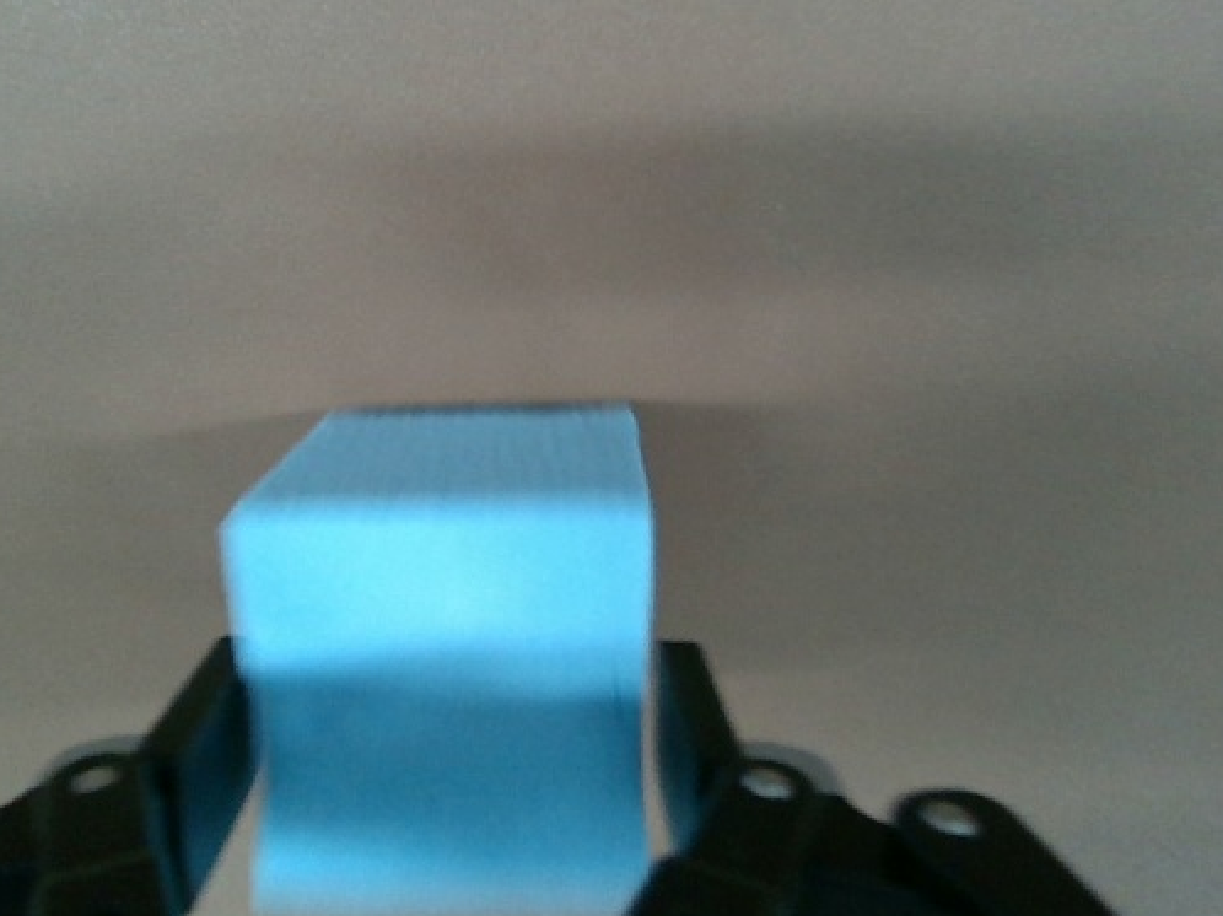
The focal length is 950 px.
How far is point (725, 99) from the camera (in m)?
0.176
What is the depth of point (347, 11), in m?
0.172
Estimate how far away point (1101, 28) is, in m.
0.172
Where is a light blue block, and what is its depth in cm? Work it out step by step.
Location: (443, 566)
Opposite edges: (239, 661), (647, 661)
Apparent span = 647 - 239 = 408 px
Real span ≈ 6.0 cm
Depth = focal length * real span / apparent span = 950 * 6.0 / 408 = 14.0 cm
